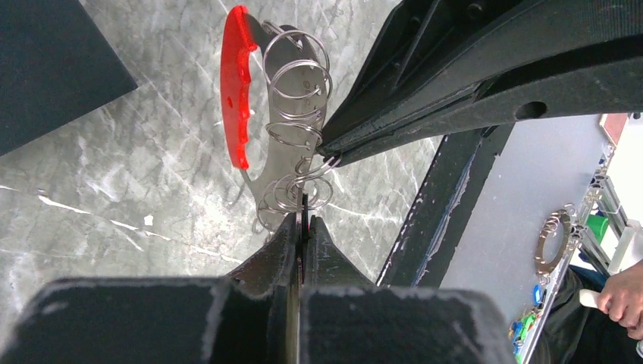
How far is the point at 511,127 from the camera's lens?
47.3 cm

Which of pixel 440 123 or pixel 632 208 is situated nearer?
pixel 440 123

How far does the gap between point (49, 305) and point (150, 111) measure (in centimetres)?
21.7

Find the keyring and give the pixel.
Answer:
(236, 99)

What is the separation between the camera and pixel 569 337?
2.887 ft

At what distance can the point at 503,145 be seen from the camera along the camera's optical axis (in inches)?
18.54

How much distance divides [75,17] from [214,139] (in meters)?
0.106

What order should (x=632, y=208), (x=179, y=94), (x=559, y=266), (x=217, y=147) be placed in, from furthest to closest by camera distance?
(x=632, y=208)
(x=559, y=266)
(x=217, y=147)
(x=179, y=94)

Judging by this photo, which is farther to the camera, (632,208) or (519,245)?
(632,208)

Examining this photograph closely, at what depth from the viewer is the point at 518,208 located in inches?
21.05

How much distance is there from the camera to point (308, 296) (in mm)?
35

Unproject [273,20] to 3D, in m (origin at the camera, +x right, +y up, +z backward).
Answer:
(-0.037, 0.128, -0.255)

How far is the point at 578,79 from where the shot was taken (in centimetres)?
10.1

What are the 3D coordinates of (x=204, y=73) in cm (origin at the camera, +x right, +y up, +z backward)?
(-8.4, 7.9, -23.5)

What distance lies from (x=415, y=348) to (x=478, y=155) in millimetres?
460

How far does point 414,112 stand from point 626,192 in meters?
0.947

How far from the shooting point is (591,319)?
892 mm

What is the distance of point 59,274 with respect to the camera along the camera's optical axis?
0.211m
